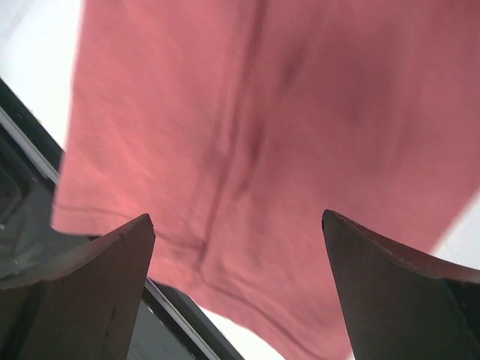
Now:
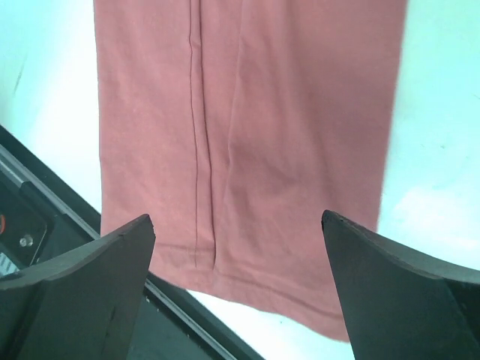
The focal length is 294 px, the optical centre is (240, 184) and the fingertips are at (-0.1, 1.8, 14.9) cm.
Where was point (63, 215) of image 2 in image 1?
[45, 181]
